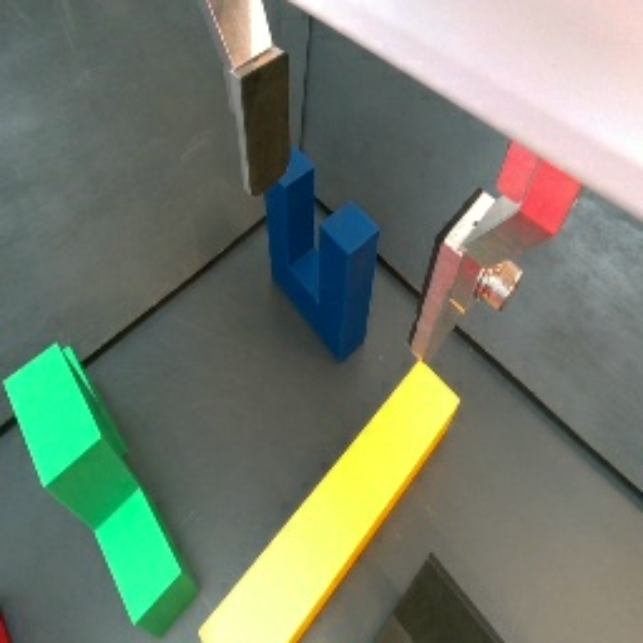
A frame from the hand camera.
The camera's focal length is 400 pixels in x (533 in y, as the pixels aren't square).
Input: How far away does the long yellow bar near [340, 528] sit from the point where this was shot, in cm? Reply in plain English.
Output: The distance between the lens and the long yellow bar near [340, 528] is 24.1 centimeters.
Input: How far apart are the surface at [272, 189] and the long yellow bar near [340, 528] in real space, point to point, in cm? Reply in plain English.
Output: As the crow flies, the surface at [272, 189] to the long yellow bar near [340, 528] is 19.3 centimeters.
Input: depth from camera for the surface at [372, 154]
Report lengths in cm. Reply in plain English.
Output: The distance between the lens and the surface at [372, 154] is 39.5 centimeters.
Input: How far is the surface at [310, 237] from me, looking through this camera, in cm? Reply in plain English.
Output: From the lens, the surface at [310, 237] is about 34.5 centimeters away.
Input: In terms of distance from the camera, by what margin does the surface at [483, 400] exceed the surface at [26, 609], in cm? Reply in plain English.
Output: Measured from the camera, the surface at [483, 400] sits behind the surface at [26, 609] by 7.4 centimeters.
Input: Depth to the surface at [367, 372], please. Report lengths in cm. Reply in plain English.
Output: The camera's distance to the surface at [367, 372] comes out to 33.8 centimeters.
